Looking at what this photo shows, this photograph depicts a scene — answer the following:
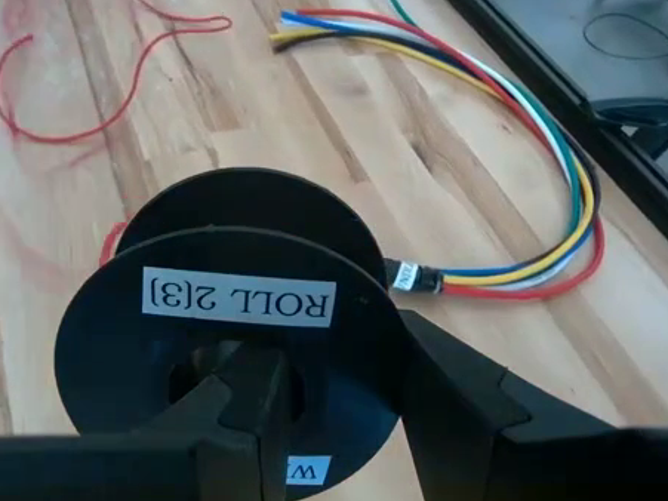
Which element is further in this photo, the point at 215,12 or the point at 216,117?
the point at 215,12

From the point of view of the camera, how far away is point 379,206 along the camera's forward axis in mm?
308

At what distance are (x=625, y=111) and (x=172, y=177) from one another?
33.1 cm

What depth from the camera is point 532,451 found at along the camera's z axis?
55mm

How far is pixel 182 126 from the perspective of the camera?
0.308 m

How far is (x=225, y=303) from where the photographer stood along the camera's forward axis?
0.087 metres

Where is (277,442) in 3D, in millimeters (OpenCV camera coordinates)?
(-9, 29, 73)

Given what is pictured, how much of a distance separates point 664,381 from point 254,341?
0.945ft

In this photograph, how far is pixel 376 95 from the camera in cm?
36.8

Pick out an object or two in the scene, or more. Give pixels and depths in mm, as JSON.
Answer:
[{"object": "black spool", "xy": [236, 337], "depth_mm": 90}]

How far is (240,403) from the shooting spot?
63mm

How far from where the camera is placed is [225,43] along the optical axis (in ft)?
1.192

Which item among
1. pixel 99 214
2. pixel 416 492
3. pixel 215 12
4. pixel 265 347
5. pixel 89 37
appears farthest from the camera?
pixel 215 12

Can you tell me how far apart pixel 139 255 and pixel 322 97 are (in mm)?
294

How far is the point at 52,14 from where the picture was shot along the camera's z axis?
0.341 meters

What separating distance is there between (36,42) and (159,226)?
310 millimetres

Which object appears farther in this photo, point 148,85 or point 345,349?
point 148,85

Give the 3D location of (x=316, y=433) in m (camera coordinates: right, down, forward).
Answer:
(-0.004, 0.037, 0.098)
